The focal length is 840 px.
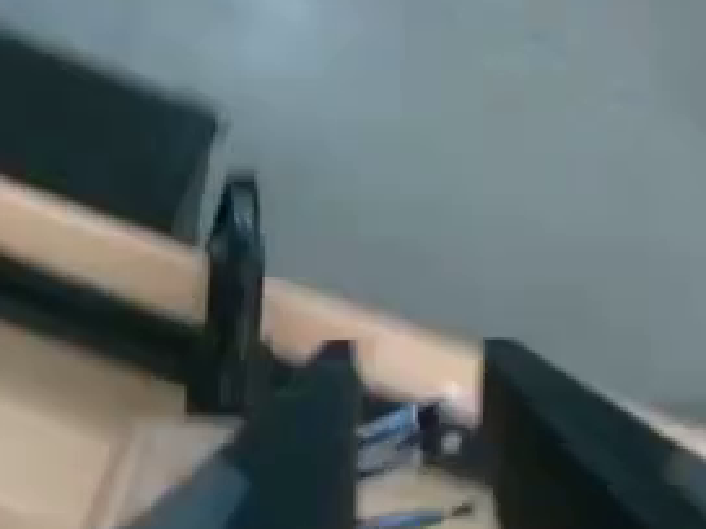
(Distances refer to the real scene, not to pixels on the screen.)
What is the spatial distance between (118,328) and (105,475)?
0.158ft

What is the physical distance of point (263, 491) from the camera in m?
0.07

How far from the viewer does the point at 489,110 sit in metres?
1.27

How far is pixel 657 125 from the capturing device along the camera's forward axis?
1334 millimetres

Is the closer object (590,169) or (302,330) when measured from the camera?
(302,330)

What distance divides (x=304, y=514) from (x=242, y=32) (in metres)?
1.21

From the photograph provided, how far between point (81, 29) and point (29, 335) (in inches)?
38.78

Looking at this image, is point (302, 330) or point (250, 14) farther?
point (250, 14)

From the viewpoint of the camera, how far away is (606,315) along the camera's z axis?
1.24m

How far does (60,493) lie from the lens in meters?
0.27

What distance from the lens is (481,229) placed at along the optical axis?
122.8cm

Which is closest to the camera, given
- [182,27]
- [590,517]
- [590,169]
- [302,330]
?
[590,517]

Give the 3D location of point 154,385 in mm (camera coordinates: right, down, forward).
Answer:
(-66, 40, 284)

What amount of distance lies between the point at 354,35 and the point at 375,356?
1.03 meters

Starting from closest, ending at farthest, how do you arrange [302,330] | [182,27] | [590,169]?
[302,330]
[182,27]
[590,169]

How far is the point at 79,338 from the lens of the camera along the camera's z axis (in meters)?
0.27

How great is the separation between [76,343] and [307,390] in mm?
207

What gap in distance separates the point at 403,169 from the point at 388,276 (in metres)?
0.16

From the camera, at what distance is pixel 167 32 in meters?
1.19

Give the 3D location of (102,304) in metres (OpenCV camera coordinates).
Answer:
(-0.080, 0.013, 0.270)

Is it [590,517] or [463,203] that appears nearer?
[590,517]

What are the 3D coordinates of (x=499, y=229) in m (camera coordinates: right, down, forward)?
(0.213, -0.052, 1.234)

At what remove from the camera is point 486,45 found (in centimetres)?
129.7
